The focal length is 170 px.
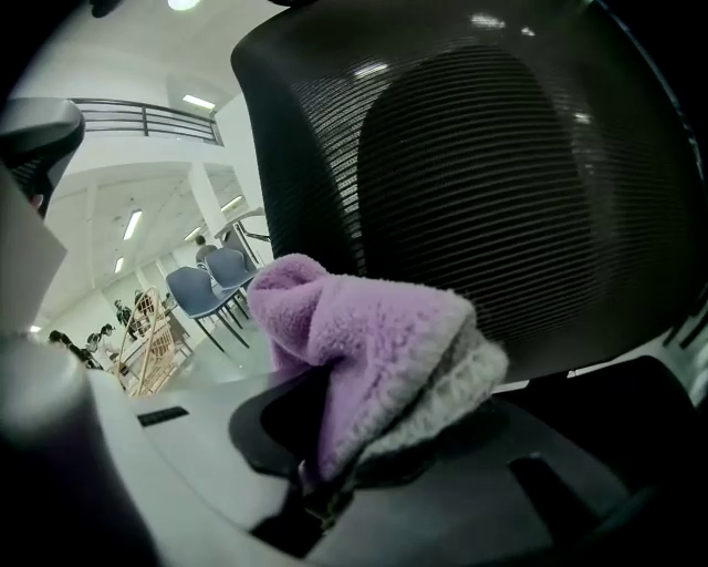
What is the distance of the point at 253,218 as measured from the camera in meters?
1.776

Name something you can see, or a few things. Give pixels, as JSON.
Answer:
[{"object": "purple fleece cloth", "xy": [365, 343]}]

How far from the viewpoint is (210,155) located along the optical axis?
193.7 cm

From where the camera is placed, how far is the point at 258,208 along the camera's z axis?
1.830 meters

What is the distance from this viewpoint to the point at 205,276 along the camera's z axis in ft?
4.381

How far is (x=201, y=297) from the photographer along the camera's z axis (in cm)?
122.4

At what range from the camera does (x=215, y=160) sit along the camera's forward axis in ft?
6.690

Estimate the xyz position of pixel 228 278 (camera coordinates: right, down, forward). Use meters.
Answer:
(-1.242, -0.041, 1.556)

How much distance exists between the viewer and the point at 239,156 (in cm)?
233.2

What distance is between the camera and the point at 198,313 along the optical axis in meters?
1.026
